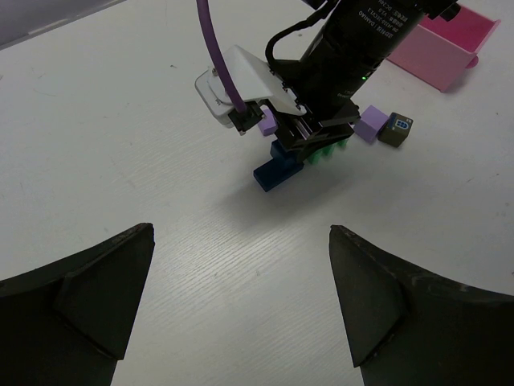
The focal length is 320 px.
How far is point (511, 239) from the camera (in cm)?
38.3
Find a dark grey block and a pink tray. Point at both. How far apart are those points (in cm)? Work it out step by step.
Dark grey block: at (397, 130), depth ~ 40.2 cm
Pink tray: at (450, 48), depth ~ 40.7 cm
Offset across the image ~ 13.1 cm
Depth offset = 40.7 - 40.2 = 0.5 cm
Distance = sqrt(offset across the image**2 + depth offset**2) = sqrt(13.1**2 + 0.5**2) = 13.1 cm
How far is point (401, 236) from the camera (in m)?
0.382
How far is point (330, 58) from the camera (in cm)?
24.7
